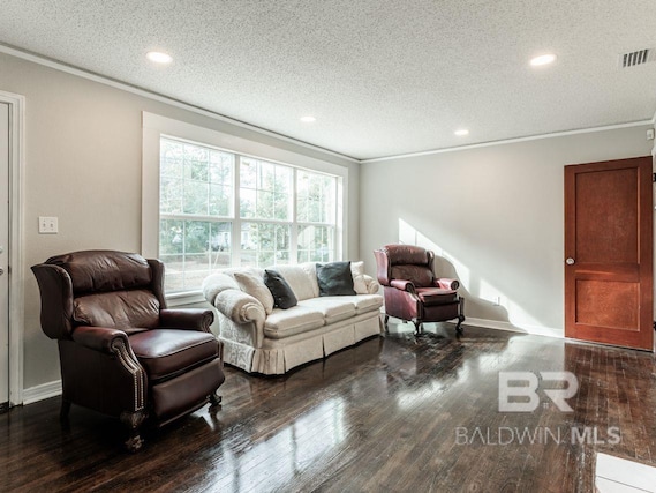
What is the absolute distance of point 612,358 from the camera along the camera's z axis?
3924mm

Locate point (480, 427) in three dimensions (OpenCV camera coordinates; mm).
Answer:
(928, 1108, 2434)

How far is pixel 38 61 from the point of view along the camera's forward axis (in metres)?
2.71

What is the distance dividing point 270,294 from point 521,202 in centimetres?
338

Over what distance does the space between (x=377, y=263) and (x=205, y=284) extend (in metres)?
2.47

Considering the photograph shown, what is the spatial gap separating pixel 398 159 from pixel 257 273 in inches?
125

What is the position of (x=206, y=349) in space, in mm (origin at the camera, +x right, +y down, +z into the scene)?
(-786, 664, 2505)

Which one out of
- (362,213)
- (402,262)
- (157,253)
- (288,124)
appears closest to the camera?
(157,253)

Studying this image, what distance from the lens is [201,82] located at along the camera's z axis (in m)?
3.22

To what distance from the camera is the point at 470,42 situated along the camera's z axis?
2.58 metres

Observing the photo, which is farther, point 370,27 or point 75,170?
point 75,170

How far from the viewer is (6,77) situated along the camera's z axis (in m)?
2.57

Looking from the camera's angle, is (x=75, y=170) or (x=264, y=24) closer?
(x=264, y=24)

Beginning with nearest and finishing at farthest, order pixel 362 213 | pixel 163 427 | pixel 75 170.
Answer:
pixel 163 427
pixel 75 170
pixel 362 213

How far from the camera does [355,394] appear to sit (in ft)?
9.61

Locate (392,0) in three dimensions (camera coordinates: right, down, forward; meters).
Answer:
(0.35, -1.33, 2.13)

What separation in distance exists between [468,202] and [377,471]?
4149 mm

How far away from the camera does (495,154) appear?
516cm

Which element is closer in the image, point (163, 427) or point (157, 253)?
point (163, 427)

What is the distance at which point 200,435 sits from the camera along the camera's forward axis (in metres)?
2.26

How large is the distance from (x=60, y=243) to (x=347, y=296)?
9.35ft

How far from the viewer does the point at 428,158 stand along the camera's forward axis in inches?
225

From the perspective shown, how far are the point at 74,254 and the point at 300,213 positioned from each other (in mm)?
3077
